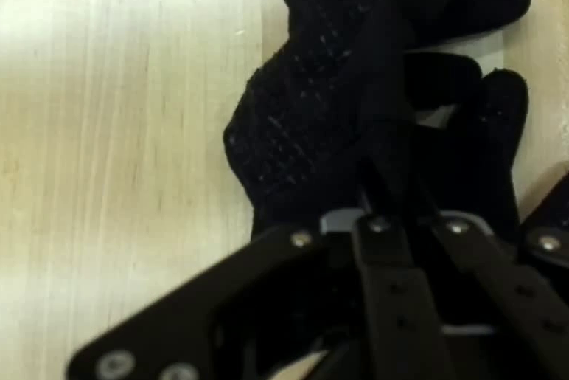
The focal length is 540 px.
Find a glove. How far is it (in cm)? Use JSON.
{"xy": [376, 0], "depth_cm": 19.0}
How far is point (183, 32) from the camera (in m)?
0.250
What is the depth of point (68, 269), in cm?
24.6
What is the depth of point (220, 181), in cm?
24.3
